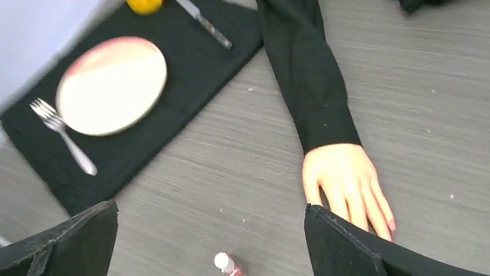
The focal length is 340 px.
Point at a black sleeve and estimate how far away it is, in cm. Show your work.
Location: (308, 75)
Endpoints: (272, 65), (328, 48)
Size in pixels = √((328 − 272)² + (65 − 48)²) = 59 px
Actual size ≈ 8.5 cm
Distance = focal length × actual size ÷ size in pixels = 340 × 8.5 ÷ 59 = 49.0 cm
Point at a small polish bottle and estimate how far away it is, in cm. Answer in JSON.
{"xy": [224, 261], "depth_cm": 36.3}
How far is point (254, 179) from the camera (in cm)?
46.6
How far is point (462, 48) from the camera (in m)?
0.468
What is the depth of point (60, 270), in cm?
9.7
